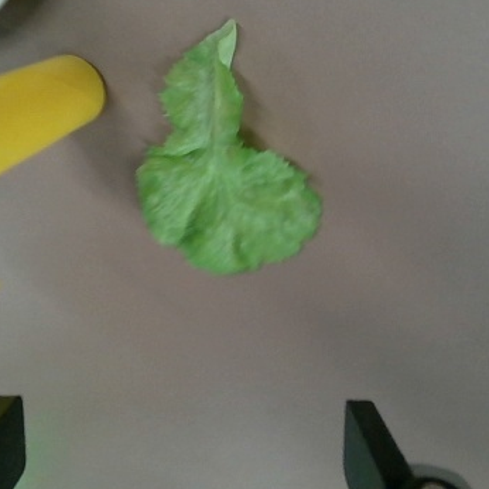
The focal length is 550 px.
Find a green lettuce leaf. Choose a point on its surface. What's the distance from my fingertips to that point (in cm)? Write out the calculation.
Where the fingertips would meet: at (189, 412), depth ≈ 16.4 cm
Green lettuce leaf: at (219, 199), depth ≈ 36.8 cm
Forward = object depth − fingertip depth = 36.8 − 16.4 = 20.4 cm
Right of the fingertips ≈ 0.7 cm
Down from the fingertips ≈ -6.8 cm
Total distance = √(forward² + right² + down²) = √(20.4² + 0.7² + (-6.8)²) = 21.5 cm
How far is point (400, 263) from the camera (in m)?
0.372
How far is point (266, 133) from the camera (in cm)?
35.6
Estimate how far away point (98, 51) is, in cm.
35.7
